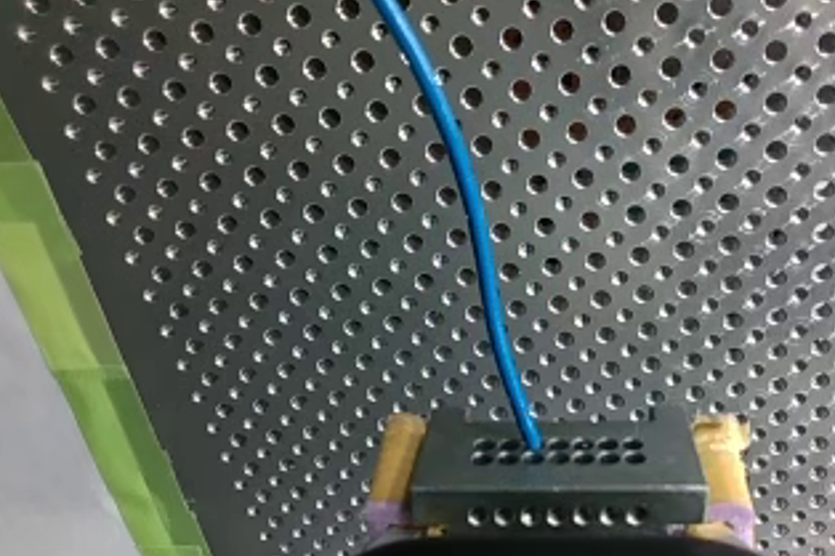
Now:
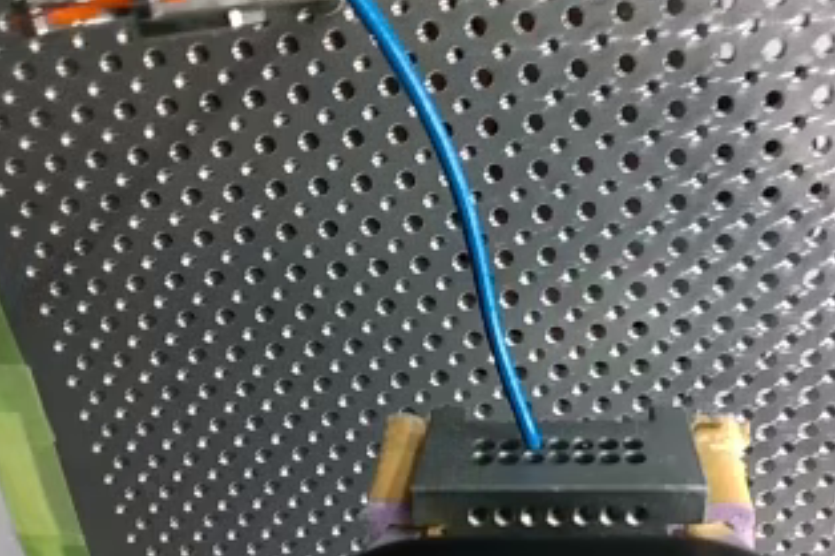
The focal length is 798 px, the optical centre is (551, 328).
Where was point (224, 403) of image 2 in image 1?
[274, 190]
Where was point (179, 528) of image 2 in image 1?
[235, 349]
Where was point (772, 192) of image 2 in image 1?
out of view
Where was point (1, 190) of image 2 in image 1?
out of view
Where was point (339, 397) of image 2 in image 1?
[409, 174]
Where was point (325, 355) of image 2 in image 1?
[391, 118]
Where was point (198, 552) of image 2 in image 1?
[258, 376]
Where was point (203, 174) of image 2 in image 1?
out of view
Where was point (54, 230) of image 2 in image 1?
out of view
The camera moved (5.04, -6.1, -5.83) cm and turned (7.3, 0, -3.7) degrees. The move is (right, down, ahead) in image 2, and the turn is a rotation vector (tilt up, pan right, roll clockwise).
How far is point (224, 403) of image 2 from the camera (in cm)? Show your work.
Match in image 1: (274, 190)
Lens distortion: small
With the camera's turn undone = (274, 190) rotated by (-7.3, 0, 3.7) degrees = (284, 276)
Parallax in y = 276 - 403 = -127 px
Pixels from centre = 276 - 328 = -52 px
Depth = (focal length * move down - pixels from centre * move ahead) / parallax = (798 * (-6.1) - (-52) * (-5.83)) / (-127) = (-4867.8 - 303.16) / (-127) = -5170.96 / (-127) = 40.7 cm
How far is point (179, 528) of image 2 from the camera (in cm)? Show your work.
Match in image 1: (235, 349)
Lens distortion: small
With the camera's turn undone = (235, 349) rotated by (-7.3, 0, 3.7) degrees = (228, 431)
Parallax in y = 431 - 528 = -97 px
Pixels from centre = 431 - 328 = 103 px
Depth = (focal length * move down - pixels from centre * move ahead) / parallax = (798 * (-6.1) - 103 * (-5.83)) / (-97) = (-4867.8 - (-600.49)) / (-97) = -4267.31 / (-97) = 44.0 cm
